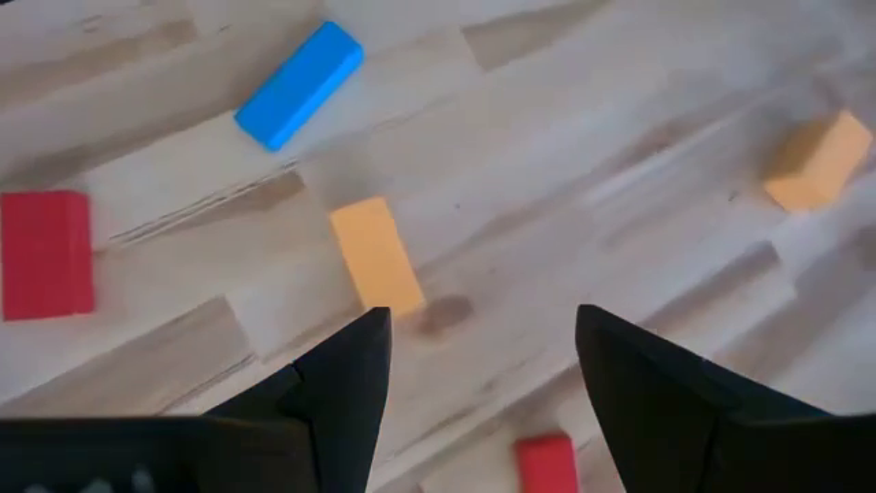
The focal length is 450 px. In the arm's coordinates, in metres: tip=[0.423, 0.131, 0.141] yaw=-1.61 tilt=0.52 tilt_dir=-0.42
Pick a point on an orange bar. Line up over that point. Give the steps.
Orange bar: at (377, 256)
Going straight down, the gripper lands at: (418, 312)
Error right in the image: about -0.022 m
Error up in the image: about 0.027 m
Image right, in the arm's axes = (cos(yaw), sin(yaw)) = (cos(-1.61), sin(-1.61)) = (-0.039, -0.999)
Image up, in the arm's axes = (-sin(yaw), cos(yaw)) = (0.999, -0.039)
Move = error right * image right + error up * image up = -0.022 * (-0.039, -0.999) + 0.027 * (0.999, -0.039) = (0.028, 0.021) m
Goal = tip + move = (0.423, 0.131) + (0.028, 0.021) = (0.451, 0.152) m
Distance to move = sqrt(0.028^2 + 0.021^2) = 0.035 m
Lined up to begin with (within 0.02 m)? 0.035 >= 0.02, so no
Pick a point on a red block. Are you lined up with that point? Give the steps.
Red block: at (47, 254)
Going straight down, the gripper lands at: (418, 312)
Error right in the image: about -0.176 m
Error up in the image: about 0.027 m
Image right, in the arm's axes = (cos(yaw), sin(yaw)) = (cos(-1.61), sin(-1.61)) = (-0.039, -0.999)
Image up, in the arm's axes = (-sin(yaw), cos(yaw)) = (0.999, -0.039)
Move = error right * image right + error up * image up = -0.176 * (-0.039, -0.999) + 0.027 * (0.999, -0.039) = (0.034, 0.175) m
Goal = tip + move = (0.423, 0.131) + (0.034, 0.175) = (0.457, 0.306) m
Distance to move = sqrt(0.034^2 + 0.175^2) = 0.178 m
Lined up (within 0.02 m)? 0.178 >= 0.02, so no
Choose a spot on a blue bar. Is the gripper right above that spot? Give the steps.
Blue bar: at (300, 84)
Going straight down, the gripper lands at: (418, 312)
Error right in the image: about -0.065 m
Error up in the image: about 0.121 m
Image right, in the arm's axes = (cos(yaw), sin(yaw)) = (cos(-1.61), sin(-1.61)) = (-0.039, -0.999)
Image up, in the arm's axes = (-sin(yaw), cos(yaw)) = (0.999, -0.039)
Move = error right * image right + error up * image up = -0.065 * (-0.039, -0.999) + 0.121 * (0.999, -0.039) = (0.123, 0.060) m
Goal = tip + move = (0.423, 0.131) + (0.123, 0.060) = (0.546, 0.191) m
Distance to move = sqrt(0.123^2 + 0.060^2) = 0.137 m
Lined up (within 0.02 m)? 0.137 >= 0.02, so no
